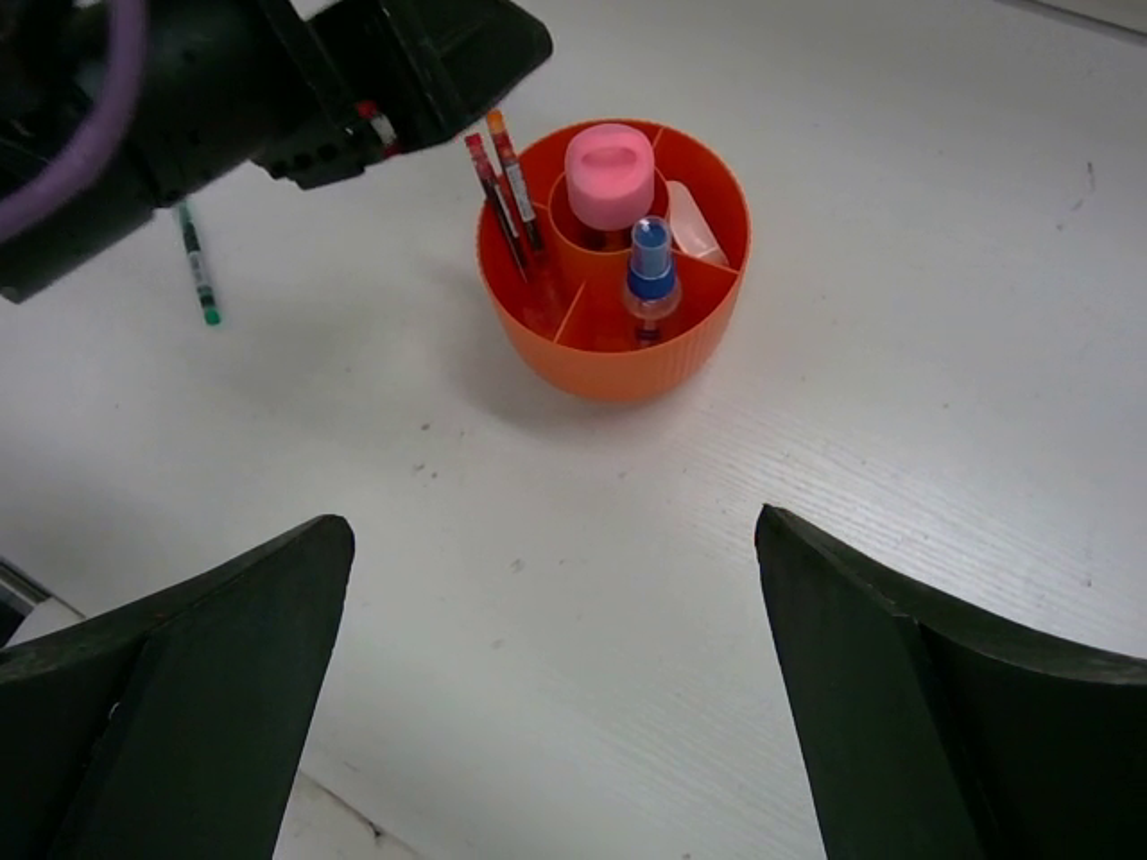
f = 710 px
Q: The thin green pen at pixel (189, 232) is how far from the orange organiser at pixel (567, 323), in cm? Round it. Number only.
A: 33
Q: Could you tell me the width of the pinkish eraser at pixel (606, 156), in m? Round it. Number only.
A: 0.04
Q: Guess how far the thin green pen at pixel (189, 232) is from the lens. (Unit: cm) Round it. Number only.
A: 51
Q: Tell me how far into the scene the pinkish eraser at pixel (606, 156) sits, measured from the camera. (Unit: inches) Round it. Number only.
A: 13
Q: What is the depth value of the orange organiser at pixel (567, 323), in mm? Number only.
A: 365
